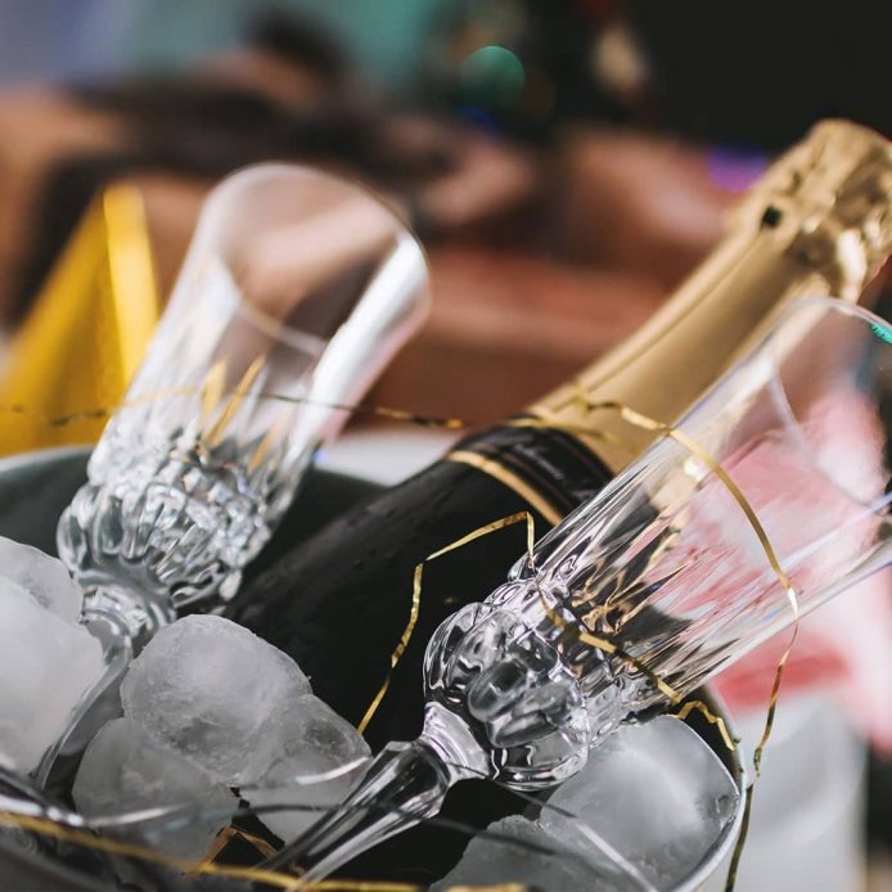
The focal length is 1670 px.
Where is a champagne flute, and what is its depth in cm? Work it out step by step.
Pixel: (234, 401)
Edge pixels: (39, 776), (352, 185)
Size in pixels = √((352 − 39)² + (776 − 185)²) = 669 px
True size ≈ 20.2 cm
Distance from the camera = focal length × true size ÷ size in pixels = 1670 × 20.2 ÷ 669 = 50.4 cm
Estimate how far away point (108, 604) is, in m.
0.45
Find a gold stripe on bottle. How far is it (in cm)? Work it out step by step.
Pixel: (509, 482)
Edge pixels: (456, 450), (562, 517)
Size in pixels = √((562 − 456)² + (517 − 450)²) = 125 px
True size ≈ 3.9 cm
Distance from the camera = focal length × true size ÷ size in pixels = 1670 × 3.9 ÷ 125 = 52.1 cm
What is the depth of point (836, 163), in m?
0.56
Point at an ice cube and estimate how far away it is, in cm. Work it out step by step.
Pixel: (214, 695)
Edge pixels: (136, 658), (279, 728)
Size in pixels = √((279 − 136)² + (728 − 658)²) = 159 px
True size ≈ 3.6 cm
Distance from the camera = focal length × true size ÷ size in pixels = 1670 × 3.6 ÷ 159 = 37.8 cm
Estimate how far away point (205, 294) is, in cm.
51.2
